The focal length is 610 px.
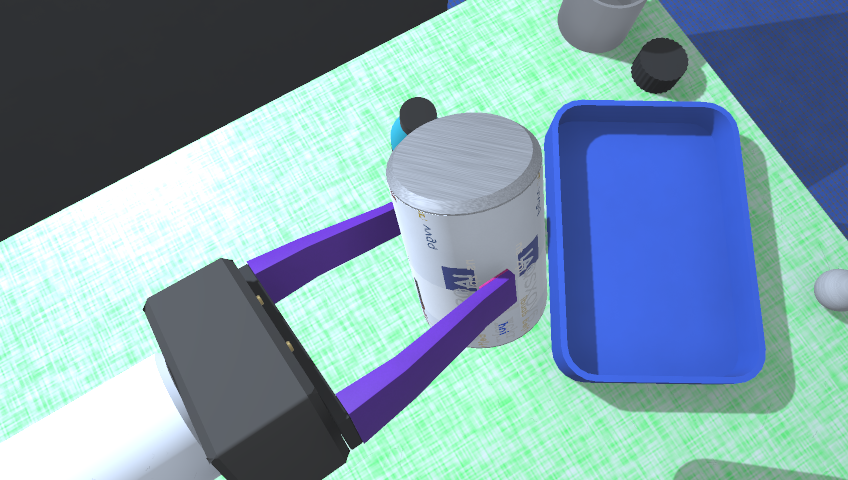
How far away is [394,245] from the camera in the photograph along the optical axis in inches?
23.47

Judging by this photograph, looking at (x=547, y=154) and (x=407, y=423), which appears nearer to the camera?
(x=407, y=423)

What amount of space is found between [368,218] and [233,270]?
77mm

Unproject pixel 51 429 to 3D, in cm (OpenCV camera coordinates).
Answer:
(-14.9, 7.6, 24.4)

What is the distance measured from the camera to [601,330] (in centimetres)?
57.4

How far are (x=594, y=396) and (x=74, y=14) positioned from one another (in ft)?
2.589

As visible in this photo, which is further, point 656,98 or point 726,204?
point 656,98

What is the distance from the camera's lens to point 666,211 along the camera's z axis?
0.604m

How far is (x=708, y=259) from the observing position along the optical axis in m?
0.592

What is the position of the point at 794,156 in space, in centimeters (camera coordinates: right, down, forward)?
(91.3, -20.6, 150.2)

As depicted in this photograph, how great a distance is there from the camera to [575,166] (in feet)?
2.018

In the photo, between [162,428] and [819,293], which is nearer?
[162,428]

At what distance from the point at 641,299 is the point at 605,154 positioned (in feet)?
0.492

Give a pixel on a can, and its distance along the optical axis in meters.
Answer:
(472, 216), 0.263 meters

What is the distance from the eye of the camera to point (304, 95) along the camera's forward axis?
63.5 cm

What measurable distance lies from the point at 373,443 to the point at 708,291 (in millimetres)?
347

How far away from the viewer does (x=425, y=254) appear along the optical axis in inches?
11.49

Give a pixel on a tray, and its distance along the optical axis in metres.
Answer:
(650, 245), 0.595 metres

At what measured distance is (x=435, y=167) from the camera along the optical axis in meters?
0.281
